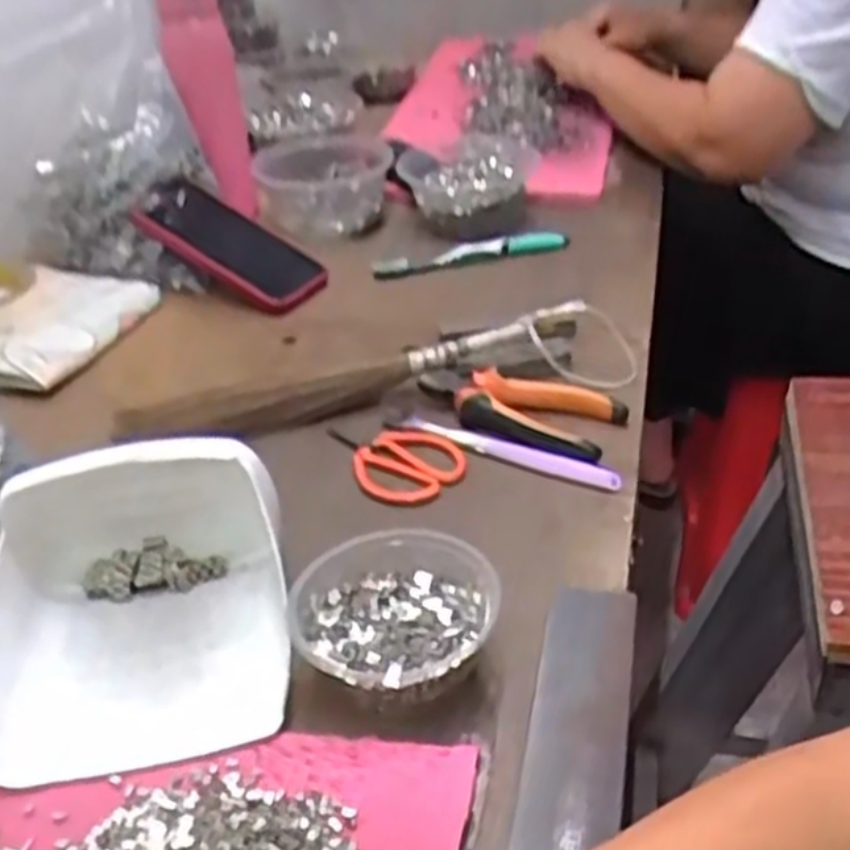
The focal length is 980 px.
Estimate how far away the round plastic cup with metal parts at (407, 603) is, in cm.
51.5
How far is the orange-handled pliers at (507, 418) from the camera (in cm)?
69.9
